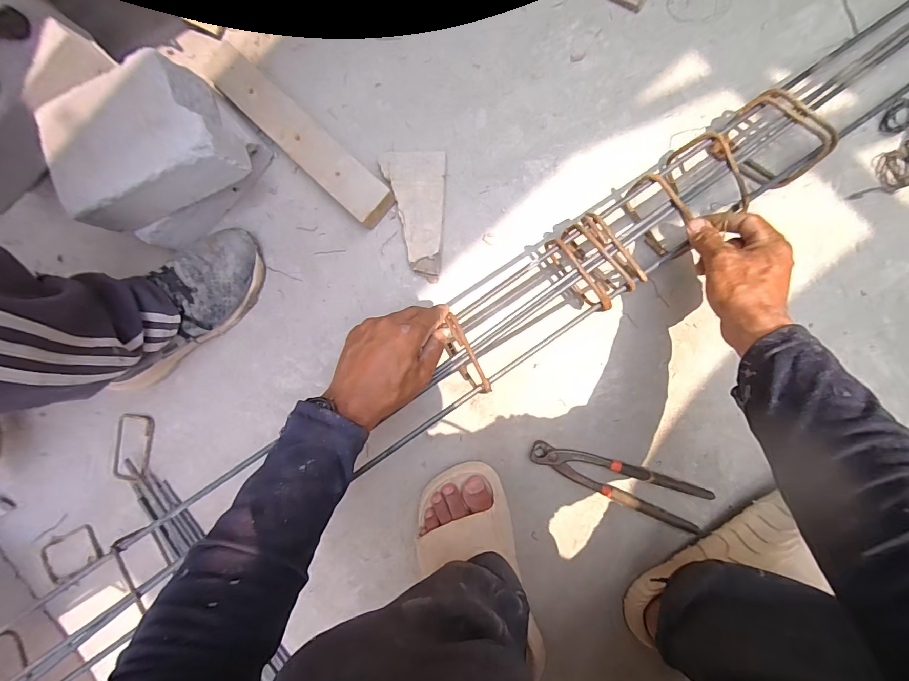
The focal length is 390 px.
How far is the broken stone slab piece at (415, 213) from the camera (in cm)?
52.6
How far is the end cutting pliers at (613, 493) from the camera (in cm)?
50.3
